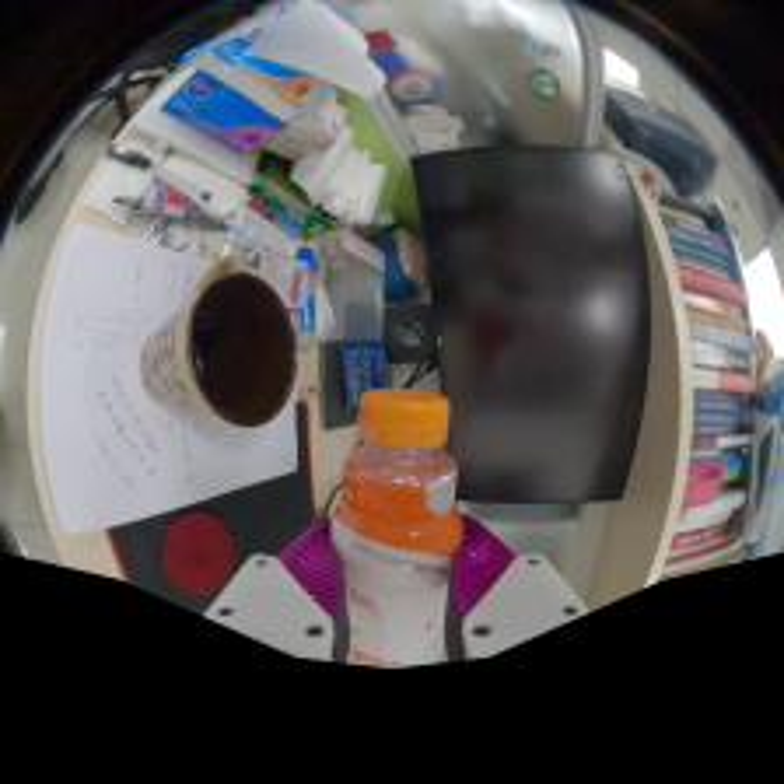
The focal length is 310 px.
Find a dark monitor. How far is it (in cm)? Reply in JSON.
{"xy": [537, 309], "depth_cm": 36.5}
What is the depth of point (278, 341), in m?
0.198
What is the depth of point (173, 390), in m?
0.138
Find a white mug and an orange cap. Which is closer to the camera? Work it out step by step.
White mug: pixel (232, 351), depth ≈ 20.9 cm
Orange cap: pixel (404, 421), depth ≈ 10.0 cm
Comparison: 10.0 < 20.9
Closer to the camera: orange cap
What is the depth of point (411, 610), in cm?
10.4
